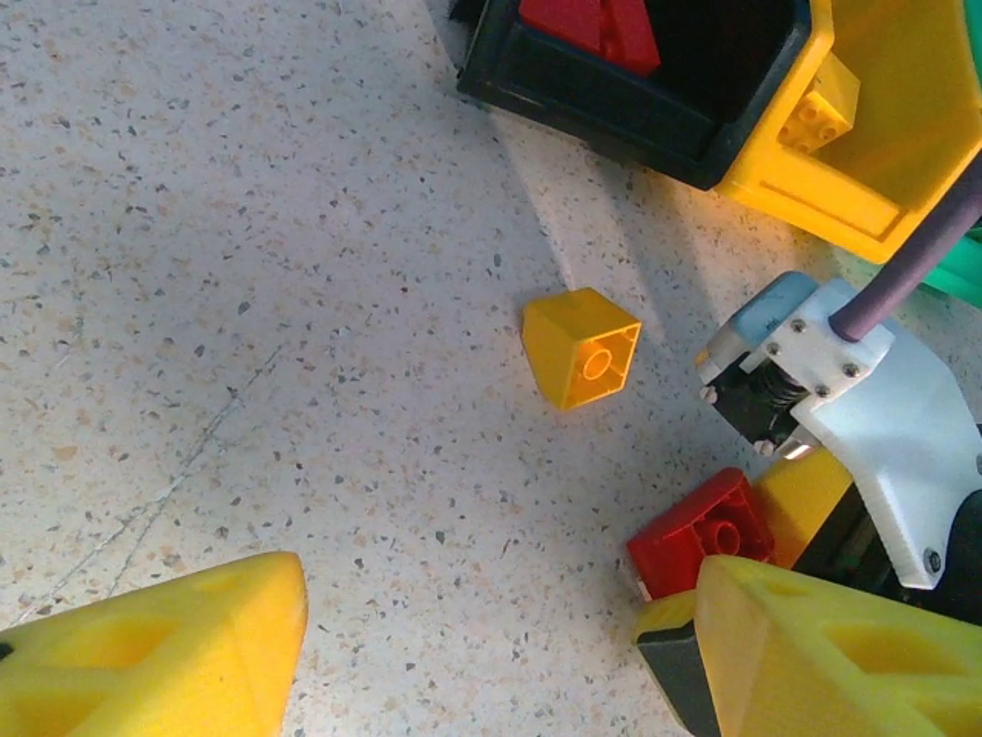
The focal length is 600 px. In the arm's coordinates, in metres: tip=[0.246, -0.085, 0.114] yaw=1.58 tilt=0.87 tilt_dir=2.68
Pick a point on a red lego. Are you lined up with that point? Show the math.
Red lego: at (717, 521)
Where the gripper would land if it went straight down: (339, 562)
Error right in the image ≈ 0.138 m
Error up in the image ≈ 0.014 m
Image right, in the arm's axes = (cos(yaw), sin(yaw)) = (cos(1.58), sin(1.58)) = (-0.009, 1.000)
Image up, in the arm's axes = (-sin(yaw), cos(yaw)) = (-1.000, -0.009)
Move = error right × image right + error up × image up = 0.138 × (-0.009, 1.000) + 0.014 × (-1.000, -0.009) = (-0.015, 0.138) m
New position = tip + move = (0.246, -0.085) + (-0.015, 0.138) = (0.231, 0.053) m
Distance to move = √((-0.015)² + 0.138²) = 0.139 m
Lined up (within 0.02 m)? 0.139 ≥ 0.02, so no
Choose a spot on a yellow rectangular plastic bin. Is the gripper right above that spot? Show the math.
Yellow rectangular plastic bin: at (826, 195)
Where the gripper would land if it went straight down: (339, 562)
Error right in the image ≈ 0.202 m
Error up in the image ≈ 0.160 m
Image right, in the arm's axes = (cos(yaw), sin(yaw)) = (cos(1.58), sin(1.58)) = (-0.009, 1.000)
Image up, in the arm's axes = (-sin(yaw), cos(yaw)) = (-1.000, -0.009)
Move = error right × image right + error up × image up = 0.202 × (-0.009, 1.000) + 0.160 × (-1.000, -0.009) = (-0.162, 0.201) m
New position = tip + move = (0.246, -0.085) + (-0.162, 0.201) = (0.084, 0.116) m
Distance to move = √((-0.162)² + 0.201²) = 0.258 m
Lined up (within 0.02 m)? 0.258 ≥ 0.02, so no
